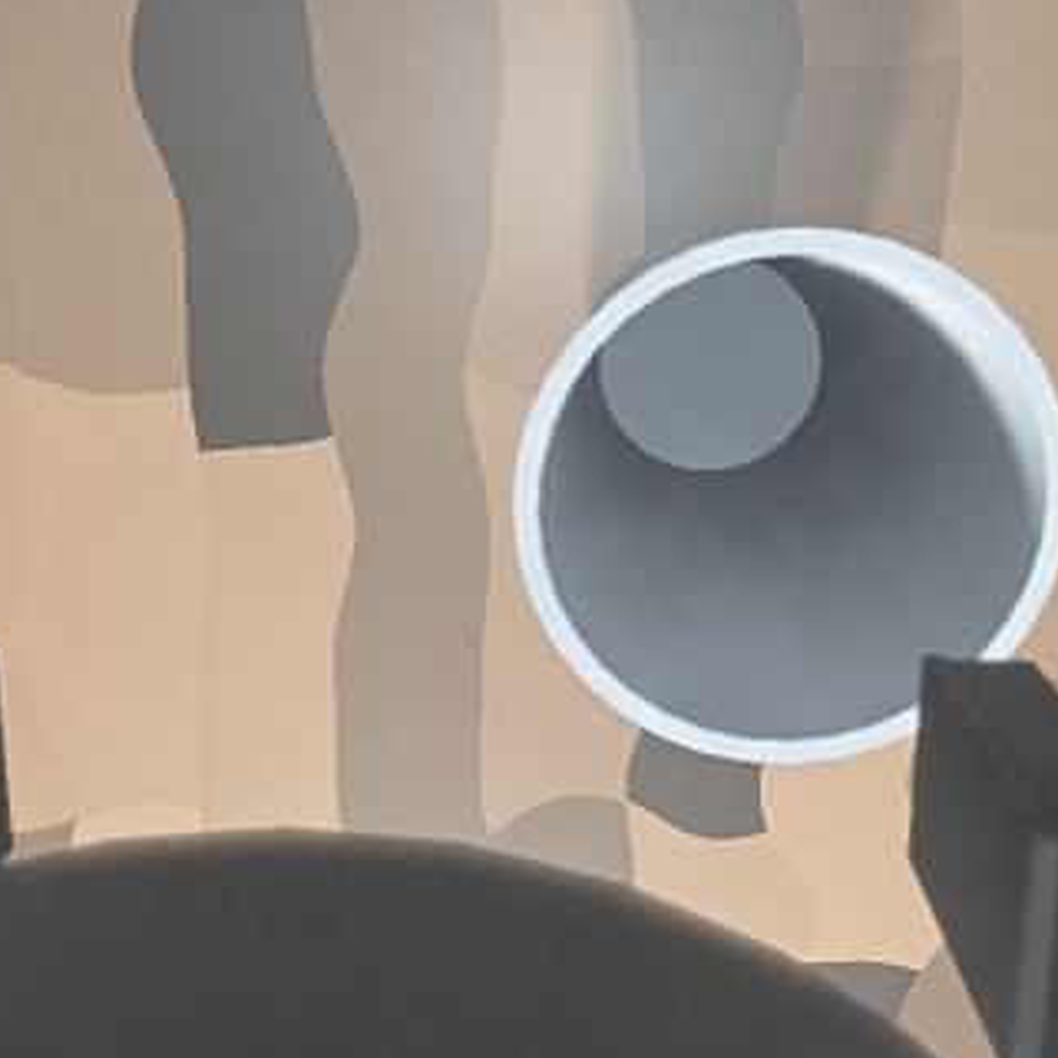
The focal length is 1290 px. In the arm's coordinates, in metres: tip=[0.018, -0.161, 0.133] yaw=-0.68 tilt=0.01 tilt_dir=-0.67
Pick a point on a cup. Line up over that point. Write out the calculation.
Cup: pixel (788, 490)
Spot straight below the gripper: (510, 423)
Offset right in the picture ~ 0.051 m
Offset up in the picture ~ -0.006 m
Picture right, in the arm's axes = (cos(yaw), sin(yaw)) = (cos(-0.68), sin(-0.68)) = (0.778, -0.629)
Picture up, in the arm's axes = (-sin(yaw), cos(yaw)) = (0.629, 0.778)
Move = offset right * picture right + offset up * picture up = 0.051 * (0.778, -0.629) + (-0.006) * (0.629, 0.778) = (0.036, -0.037) m
New position = tip + move = (0.018, -0.161) + (0.036, -0.037) = (0.054, -0.198) m
Length of the move = sqrt(0.036**2 + (-0.037)**2) = 0.052 m
Lined up before moving (within 0.02 m)? 0.052 >= 0.02, so no
